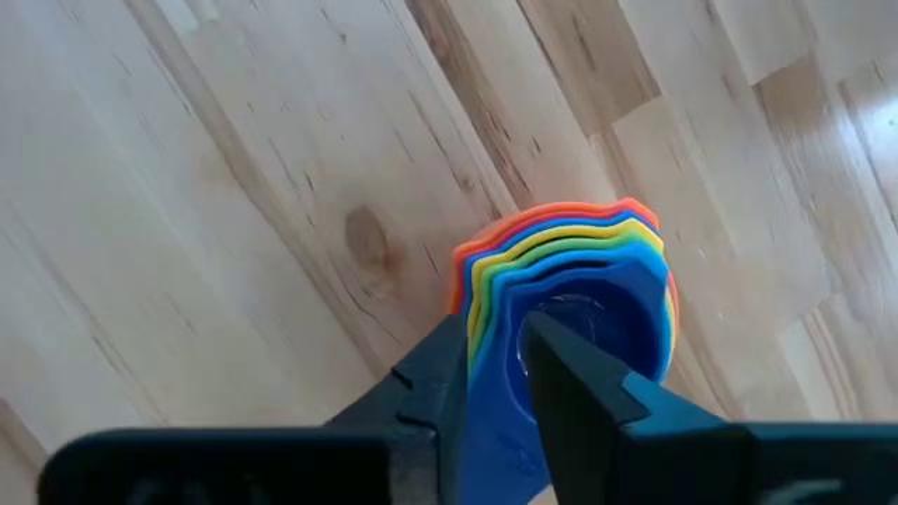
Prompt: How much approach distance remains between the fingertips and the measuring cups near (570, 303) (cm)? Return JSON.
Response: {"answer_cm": 3.6}

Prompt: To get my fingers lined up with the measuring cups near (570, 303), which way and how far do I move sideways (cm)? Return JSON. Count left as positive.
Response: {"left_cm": -2.6}

